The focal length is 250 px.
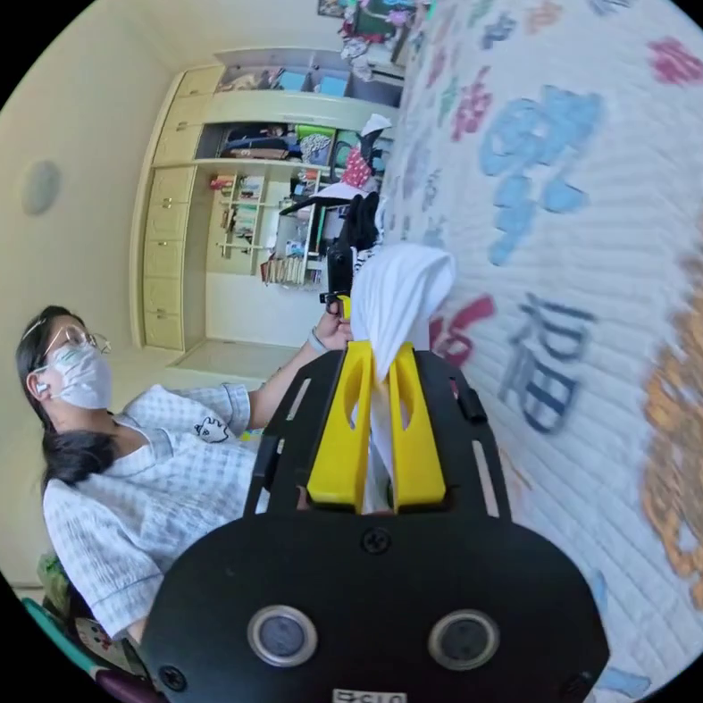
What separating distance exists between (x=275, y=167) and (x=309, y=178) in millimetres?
382

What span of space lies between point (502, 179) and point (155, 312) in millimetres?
3418

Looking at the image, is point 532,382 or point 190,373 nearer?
point 532,382

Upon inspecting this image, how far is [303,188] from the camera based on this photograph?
2384mm

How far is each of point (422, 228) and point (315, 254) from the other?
2.319m

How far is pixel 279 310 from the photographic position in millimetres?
3143

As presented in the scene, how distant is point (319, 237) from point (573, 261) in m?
2.639

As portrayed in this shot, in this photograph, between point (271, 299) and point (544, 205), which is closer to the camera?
point (544, 205)

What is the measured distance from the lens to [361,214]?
74.5cm

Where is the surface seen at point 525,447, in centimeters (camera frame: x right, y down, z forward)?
(11.5, 6.5, 13.5)

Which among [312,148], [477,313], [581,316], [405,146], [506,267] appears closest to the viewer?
[581,316]

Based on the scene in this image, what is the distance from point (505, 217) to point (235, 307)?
11.103 feet

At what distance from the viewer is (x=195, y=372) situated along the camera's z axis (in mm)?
2333

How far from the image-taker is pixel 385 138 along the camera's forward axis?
1.929 metres

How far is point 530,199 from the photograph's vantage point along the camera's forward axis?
142 mm

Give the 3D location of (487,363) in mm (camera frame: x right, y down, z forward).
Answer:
(115, 10, 194)

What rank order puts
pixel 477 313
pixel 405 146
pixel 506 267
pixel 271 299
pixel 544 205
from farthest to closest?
pixel 271 299 → pixel 405 146 → pixel 477 313 → pixel 506 267 → pixel 544 205

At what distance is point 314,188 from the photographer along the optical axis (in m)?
2.306

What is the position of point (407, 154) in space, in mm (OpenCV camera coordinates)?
(136, -524, 537)

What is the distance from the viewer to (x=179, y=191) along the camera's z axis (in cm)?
206.2

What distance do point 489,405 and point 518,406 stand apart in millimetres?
33

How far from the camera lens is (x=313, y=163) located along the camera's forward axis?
210.1 cm

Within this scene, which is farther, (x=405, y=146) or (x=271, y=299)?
(x=271, y=299)
